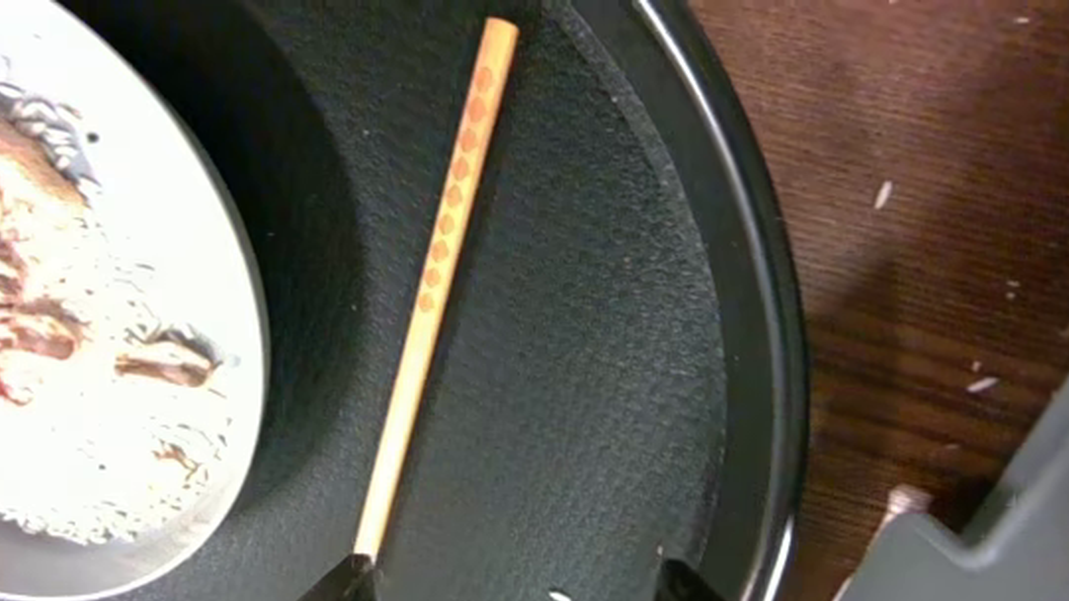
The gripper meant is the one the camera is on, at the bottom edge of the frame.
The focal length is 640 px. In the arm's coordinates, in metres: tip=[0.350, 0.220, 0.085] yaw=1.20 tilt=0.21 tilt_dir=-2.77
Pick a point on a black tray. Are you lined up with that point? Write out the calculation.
Black tray: pixel (609, 451)
Spot straight below the gripper: (551, 390)
Error right in the picture ≈ 0.018 m
Error up in the picture ≈ -0.018 m
Picture right, in the arm's axes = (cos(yaw), sin(yaw)) = (cos(1.20), sin(1.20)) = (0.362, 0.932)
Picture up, in the arm's axes = (-sin(yaw), cos(yaw)) = (-0.932, 0.362)
Move = error right × picture right + error up × picture up = 0.018 × (0.362, 0.932) + (-0.018) × (-0.932, 0.362) = (0.023, 0.010) m
New position = tip + move = (0.350, 0.220) + (0.023, 0.010) = (0.373, 0.230) m
Length of the move = √(0.023² + 0.010²) = 0.025 m
Lined up (within 0.02 m)? 0.025 ≥ 0.02, so no
